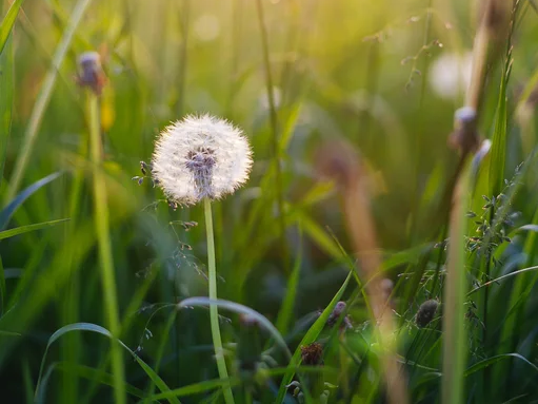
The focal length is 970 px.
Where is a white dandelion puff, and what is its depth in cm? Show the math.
Location: (200, 159)
Opposite edges: (152, 171), (250, 148)
Size in pixels = √((250 - 152)² + (171 - 148)²) = 101 px
Physical size ≈ 4.3 cm
Depth = focal length · physical size / size in pixels = 970 · 4.3 / 101 = 41.3 cm
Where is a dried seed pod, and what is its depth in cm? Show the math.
Location: (91, 72)
Opposite edges: (85, 53), (97, 94)
Size in pixels = √((97 - 85)² + (94 - 53)²) = 43 px
Physical size ≈ 1.9 cm
Depth = focal length · physical size / size in pixels = 970 · 1.9 / 43 = 42.9 cm
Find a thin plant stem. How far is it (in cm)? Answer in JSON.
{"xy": [270, 83], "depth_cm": 47.1}
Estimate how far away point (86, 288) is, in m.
0.49
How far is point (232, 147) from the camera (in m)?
0.42
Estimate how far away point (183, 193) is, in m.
0.40
